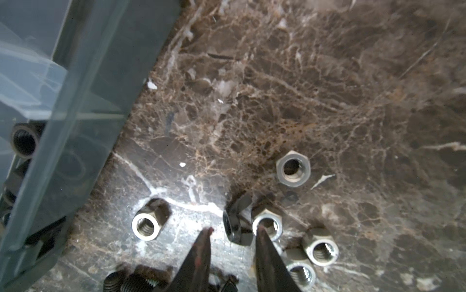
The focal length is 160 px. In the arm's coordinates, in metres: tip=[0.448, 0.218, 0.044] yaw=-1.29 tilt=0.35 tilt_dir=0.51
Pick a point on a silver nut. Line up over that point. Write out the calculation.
Silver nut: pixel (293, 164)
Going straight down, the gripper lands at: (235, 215)
Offset right in the image ≈ 0.040 m
Offset up in the image ≈ 0.034 m
Image right, in the arm's axes = (cos(yaw), sin(yaw)) = (cos(-1.29), sin(-1.29)) = (0.277, -0.961)
Image up, in the arm's axes = (-sin(yaw), cos(yaw)) = (0.961, 0.277)
Move = offset right · image right + offset up · image up = 0.040 · (0.277, -0.961) + 0.034 · (0.961, 0.277) = (0.044, -0.029) m
New position = tip + move = (0.448, 0.218) + (0.044, -0.029) = (0.492, 0.189) m
Distance to move = √(0.044² + (-0.029)²) = 0.053 m
Already lined up (within 0.02 m)? 0.053 ≥ 0.02, so no
